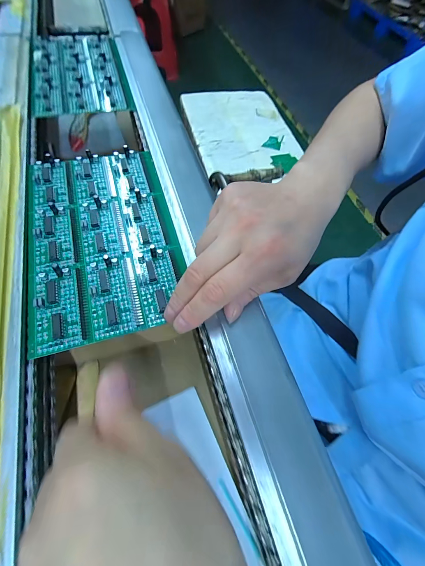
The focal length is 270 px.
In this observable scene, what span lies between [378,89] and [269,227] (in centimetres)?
22.0

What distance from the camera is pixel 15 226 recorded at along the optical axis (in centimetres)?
22.9

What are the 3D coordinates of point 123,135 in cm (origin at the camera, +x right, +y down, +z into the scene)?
(-15.6, -25.8, 47.1)

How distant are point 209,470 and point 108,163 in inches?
12.01

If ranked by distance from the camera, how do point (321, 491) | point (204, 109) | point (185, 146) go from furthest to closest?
point (204, 109) → point (185, 146) → point (321, 491)

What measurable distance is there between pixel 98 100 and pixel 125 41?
0.171 m

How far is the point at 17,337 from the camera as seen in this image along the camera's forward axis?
0.611 ft

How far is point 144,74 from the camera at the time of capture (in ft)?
1.234

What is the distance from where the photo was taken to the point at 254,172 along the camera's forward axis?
350 mm

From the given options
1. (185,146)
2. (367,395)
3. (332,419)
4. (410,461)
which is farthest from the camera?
(185,146)

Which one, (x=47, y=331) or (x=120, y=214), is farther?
(x=120, y=214)

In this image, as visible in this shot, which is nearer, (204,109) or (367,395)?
(367,395)

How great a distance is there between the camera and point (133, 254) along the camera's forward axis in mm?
235

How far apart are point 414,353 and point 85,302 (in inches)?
9.53

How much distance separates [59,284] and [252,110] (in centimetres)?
85.9

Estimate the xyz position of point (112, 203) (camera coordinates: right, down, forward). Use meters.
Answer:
(-0.097, -0.077, 0.261)

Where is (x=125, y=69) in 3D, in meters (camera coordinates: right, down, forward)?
(-0.126, -0.310, 0.391)

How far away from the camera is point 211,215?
203mm

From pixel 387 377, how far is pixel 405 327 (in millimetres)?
39

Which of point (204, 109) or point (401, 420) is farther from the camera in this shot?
point (204, 109)

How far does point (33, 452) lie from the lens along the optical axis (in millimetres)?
161

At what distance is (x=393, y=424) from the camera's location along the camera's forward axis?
0.189 metres

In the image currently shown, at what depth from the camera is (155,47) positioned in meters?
1.759
